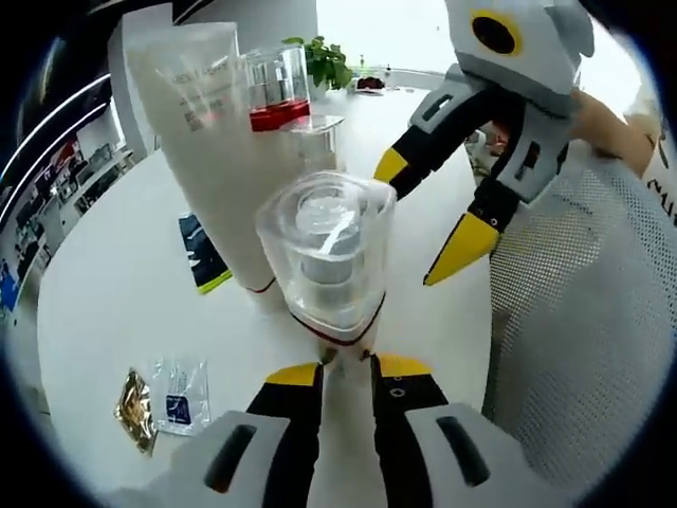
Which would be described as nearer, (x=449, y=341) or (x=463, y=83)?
(x=463, y=83)

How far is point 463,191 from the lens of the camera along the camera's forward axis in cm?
26.6

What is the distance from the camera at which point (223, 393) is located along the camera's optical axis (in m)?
0.116

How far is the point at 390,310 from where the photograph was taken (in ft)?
0.522

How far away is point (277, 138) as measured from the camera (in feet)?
0.335

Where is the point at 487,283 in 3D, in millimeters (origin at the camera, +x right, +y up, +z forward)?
(127, -27, 168)

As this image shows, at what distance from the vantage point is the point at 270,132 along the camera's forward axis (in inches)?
3.98

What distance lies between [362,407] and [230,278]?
15.2 cm

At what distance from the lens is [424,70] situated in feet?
5.012

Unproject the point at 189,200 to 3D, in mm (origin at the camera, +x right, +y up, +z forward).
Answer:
(-68, 23, 81)

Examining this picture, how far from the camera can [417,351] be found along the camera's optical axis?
136 mm

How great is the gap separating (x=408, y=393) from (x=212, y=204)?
112 mm

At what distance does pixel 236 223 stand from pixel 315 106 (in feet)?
2.620

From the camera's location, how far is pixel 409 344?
140 mm

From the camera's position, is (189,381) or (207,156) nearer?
(207,156)

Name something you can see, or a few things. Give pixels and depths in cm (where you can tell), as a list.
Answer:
- red collar (280, 115): 10.0 cm
- white mesh basket (592, 318)
- tall white tube (212, 138): 7.1 cm
- round white table (127, 307)
- gold packet (135, 407)
- clear cap (328, 254)

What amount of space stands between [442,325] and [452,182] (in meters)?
0.218

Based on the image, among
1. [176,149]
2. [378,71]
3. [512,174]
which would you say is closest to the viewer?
[176,149]
